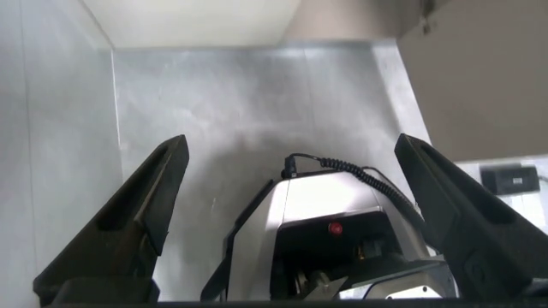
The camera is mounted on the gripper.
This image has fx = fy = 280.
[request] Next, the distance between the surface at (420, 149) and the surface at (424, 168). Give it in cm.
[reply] 1.3 centimetres.
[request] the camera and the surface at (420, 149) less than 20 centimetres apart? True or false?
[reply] True.
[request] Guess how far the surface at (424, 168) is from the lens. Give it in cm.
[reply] 14.8 centimetres.
